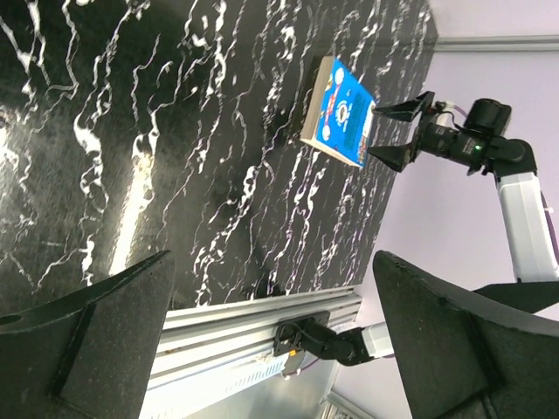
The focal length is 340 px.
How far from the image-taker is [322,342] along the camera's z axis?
0.664 m

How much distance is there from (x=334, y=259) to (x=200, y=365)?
1.223 ft

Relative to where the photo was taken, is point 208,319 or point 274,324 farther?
point 274,324

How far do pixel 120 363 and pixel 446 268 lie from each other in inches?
35.27

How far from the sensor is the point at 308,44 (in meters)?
0.487

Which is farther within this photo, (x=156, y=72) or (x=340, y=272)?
(x=340, y=272)

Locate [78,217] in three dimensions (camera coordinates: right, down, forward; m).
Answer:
(-0.182, 0.005, 0.303)

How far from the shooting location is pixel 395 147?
0.705 metres

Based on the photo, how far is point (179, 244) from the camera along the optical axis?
1.316ft

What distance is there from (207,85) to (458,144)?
474mm

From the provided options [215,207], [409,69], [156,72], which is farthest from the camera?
[409,69]

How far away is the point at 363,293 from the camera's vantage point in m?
0.968

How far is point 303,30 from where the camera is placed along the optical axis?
0.470 meters

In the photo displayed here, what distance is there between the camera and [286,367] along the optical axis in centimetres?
71.0

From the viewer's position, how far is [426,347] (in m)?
0.099

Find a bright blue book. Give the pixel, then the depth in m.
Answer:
(342, 114), 0.571 m

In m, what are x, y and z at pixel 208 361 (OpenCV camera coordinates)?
(-0.107, 0.221, 0.502)

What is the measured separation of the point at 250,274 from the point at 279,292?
0.110m
